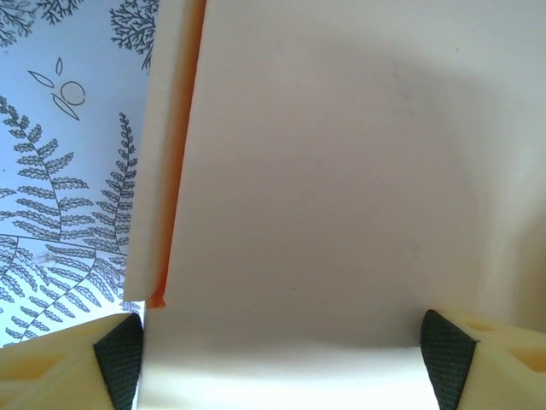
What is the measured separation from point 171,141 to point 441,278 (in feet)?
0.293

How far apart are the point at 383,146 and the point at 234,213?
4.7 centimetres

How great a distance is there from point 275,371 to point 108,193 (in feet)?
0.262

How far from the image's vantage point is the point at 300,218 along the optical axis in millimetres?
96

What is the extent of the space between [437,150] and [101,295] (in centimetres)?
12.4

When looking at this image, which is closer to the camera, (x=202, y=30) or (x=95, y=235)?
(x=202, y=30)

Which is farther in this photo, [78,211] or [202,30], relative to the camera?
[78,211]

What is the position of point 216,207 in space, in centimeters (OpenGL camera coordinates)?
(-1.7, 0.0, -9.2)

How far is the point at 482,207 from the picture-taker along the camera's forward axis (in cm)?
10.3

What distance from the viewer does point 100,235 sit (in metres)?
0.116

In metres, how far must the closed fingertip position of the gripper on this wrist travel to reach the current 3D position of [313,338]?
0.013

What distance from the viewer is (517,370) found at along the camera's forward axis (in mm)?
60

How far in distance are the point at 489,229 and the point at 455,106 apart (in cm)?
4.0

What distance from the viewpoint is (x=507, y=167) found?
10.3cm

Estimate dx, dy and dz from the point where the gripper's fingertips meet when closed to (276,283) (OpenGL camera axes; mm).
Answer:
(-2, 12, -3)

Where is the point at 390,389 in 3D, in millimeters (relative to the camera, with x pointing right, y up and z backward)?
(37, -59, -105)

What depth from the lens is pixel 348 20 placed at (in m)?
0.090

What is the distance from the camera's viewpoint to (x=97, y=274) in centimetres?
11.9

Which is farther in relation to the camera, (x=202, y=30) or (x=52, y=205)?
(x=52, y=205)

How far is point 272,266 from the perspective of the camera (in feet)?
0.316

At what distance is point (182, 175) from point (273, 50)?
0.041 meters

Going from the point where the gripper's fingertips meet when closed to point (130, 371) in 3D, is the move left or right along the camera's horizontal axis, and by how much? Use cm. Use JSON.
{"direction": "left", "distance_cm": 4.0}

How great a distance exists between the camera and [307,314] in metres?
0.099

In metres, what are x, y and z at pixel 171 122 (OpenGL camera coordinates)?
(-0.027, 0.022, -0.086)

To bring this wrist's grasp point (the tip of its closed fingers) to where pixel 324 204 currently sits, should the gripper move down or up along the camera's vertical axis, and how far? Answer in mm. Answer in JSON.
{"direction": "up", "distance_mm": 35}
